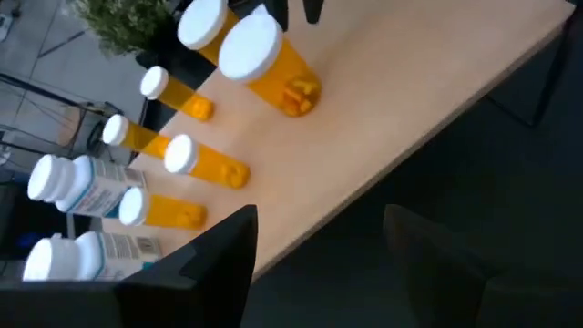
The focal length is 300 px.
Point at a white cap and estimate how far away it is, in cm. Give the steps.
Pixel: (253, 40)
Endpoints: (228, 77), (273, 18)
Span in the image = √((273 − 228)² + (77 − 18)²) = 74 px
True span ≈ 4.4 cm
Distance from the camera = focal length × true span ÷ span in the image = 300 × 4.4 ÷ 74 = 17.8 cm
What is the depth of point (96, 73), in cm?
282.9
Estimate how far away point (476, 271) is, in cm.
6.0
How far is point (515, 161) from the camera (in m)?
0.27
